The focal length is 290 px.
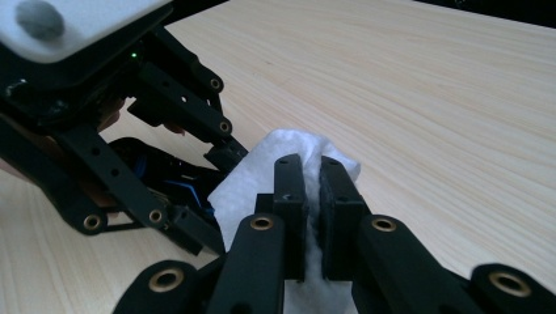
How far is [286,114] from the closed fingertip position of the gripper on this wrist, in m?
0.163

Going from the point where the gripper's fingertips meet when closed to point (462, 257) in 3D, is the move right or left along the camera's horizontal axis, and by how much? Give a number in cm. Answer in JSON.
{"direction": "right", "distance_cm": 9.8}

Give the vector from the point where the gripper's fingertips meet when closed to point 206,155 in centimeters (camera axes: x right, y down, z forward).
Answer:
(-4.7, -0.8, 4.3)

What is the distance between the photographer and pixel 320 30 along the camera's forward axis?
38.3 centimetres

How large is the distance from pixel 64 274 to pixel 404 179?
236 mm

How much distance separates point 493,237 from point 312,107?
0.169 meters

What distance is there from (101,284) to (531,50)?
0.441 metres

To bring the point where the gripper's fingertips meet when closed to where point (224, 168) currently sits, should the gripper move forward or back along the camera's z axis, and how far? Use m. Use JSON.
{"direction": "forward", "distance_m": 0.041}

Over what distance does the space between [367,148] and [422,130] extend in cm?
5.1

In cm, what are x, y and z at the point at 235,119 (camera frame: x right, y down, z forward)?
(-4.0, -3.5, 27.1)

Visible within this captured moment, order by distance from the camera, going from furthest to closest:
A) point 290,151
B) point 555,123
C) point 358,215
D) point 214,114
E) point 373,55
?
point 373,55
point 555,123
point 214,114
point 290,151
point 358,215

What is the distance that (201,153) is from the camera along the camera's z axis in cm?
24.5

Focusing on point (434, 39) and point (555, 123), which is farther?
point (434, 39)

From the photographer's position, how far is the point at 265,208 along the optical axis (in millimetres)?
81

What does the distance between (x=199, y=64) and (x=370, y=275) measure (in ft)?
0.389

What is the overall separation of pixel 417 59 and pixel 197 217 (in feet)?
0.961

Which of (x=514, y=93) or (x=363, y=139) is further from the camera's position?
(x=514, y=93)

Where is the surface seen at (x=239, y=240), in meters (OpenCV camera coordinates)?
(-0.008, 0.018, 0.061)

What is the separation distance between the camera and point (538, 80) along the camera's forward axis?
0.265m

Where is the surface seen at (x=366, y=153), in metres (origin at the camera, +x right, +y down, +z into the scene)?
(0.070, -0.002, 0.225)

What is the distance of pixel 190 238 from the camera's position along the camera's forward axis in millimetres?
136

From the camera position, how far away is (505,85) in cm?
26.5

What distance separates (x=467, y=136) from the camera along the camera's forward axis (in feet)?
0.742

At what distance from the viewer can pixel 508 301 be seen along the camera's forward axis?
0.048 meters

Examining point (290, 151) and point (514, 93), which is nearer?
point (290, 151)

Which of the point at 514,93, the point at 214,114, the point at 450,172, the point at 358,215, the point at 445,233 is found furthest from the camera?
the point at 514,93

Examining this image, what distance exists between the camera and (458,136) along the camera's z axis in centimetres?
22.7
